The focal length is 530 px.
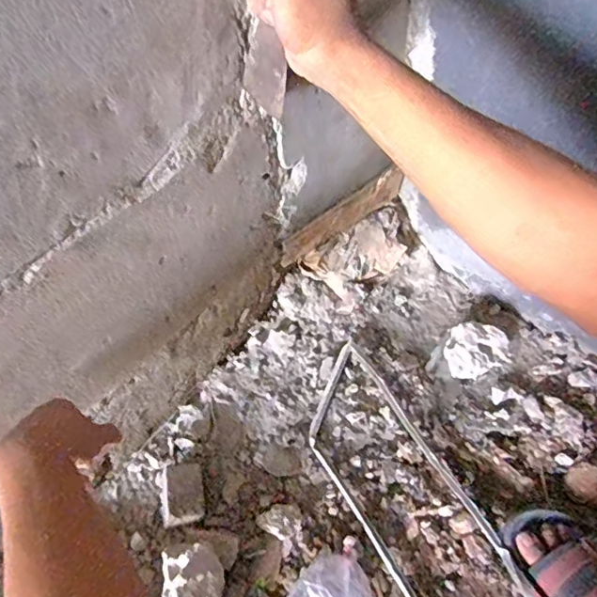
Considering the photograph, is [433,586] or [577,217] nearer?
[577,217]

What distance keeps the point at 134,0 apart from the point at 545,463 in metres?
0.655

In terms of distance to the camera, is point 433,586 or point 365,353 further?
point 365,353

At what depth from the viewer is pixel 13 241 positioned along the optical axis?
371 millimetres

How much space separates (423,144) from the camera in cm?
35.5

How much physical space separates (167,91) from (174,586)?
1.534ft

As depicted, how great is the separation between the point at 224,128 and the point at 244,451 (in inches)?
15.76

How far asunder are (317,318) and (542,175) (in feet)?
1.511

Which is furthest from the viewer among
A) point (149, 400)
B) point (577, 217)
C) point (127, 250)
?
point (149, 400)

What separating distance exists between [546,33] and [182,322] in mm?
462

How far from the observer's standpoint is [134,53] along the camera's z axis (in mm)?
371

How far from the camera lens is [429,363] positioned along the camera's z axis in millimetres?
737

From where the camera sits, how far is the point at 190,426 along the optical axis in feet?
2.257

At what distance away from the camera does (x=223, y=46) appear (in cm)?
43.2

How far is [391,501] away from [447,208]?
1.363ft

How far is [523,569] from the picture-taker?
0.576m

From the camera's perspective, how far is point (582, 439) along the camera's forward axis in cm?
65.7

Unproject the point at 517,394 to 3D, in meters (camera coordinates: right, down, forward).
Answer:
(0.292, 0.128, 0.696)

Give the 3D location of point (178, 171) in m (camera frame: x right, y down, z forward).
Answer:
(-0.103, -0.108, 0.462)

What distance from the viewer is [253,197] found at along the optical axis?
57.5cm

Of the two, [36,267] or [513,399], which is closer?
[36,267]

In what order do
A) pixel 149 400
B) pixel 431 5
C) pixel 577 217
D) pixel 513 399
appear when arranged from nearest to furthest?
pixel 577 217 → pixel 431 5 → pixel 149 400 → pixel 513 399

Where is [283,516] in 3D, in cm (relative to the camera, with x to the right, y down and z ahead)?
(-1.7, 25.5, 60.8)
